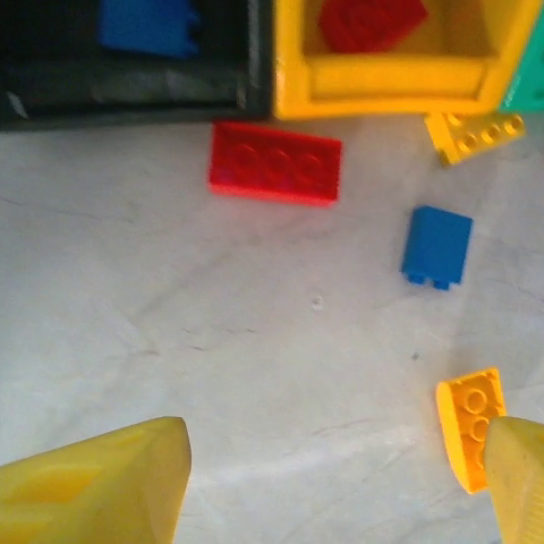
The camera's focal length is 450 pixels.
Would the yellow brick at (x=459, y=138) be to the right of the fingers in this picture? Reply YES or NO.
YES

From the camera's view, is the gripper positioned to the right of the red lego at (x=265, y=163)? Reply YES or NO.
YES

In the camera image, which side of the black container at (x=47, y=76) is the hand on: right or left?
right

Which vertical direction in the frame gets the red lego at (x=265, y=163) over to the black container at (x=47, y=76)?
up

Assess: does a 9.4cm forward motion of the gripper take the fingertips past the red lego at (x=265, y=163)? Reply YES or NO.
NO

